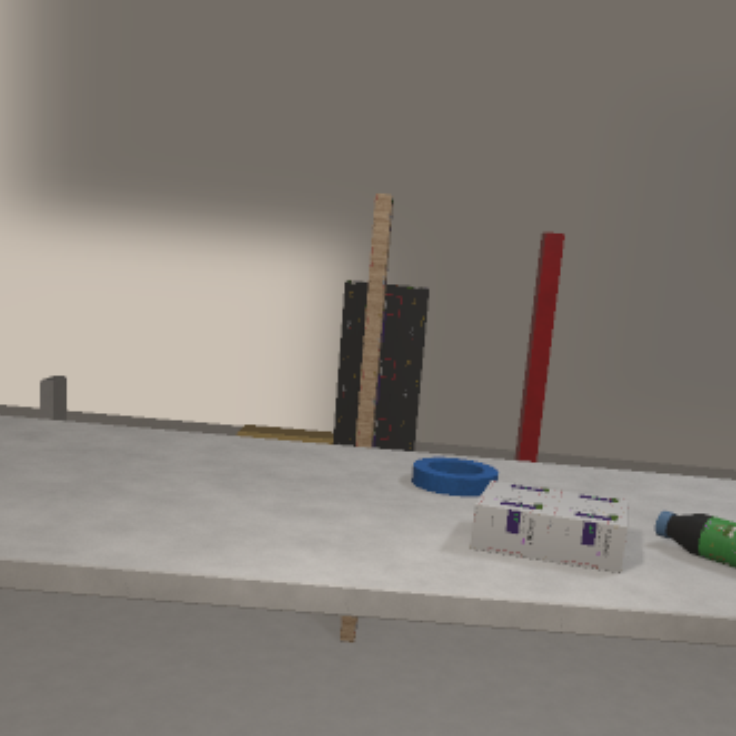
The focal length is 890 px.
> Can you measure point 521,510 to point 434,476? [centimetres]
about 24 cm
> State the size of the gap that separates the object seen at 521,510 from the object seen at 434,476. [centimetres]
about 11 cm
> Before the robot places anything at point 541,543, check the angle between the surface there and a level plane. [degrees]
about 90 deg
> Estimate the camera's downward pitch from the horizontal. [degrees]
about 7 deg
